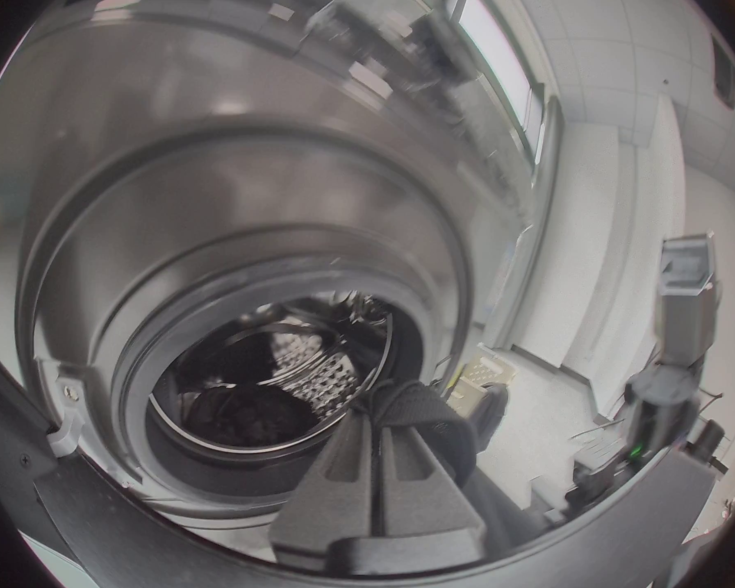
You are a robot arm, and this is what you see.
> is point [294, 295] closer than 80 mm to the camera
Nope
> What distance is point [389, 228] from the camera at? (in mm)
143 mm
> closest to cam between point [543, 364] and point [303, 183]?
Point [303, 183]
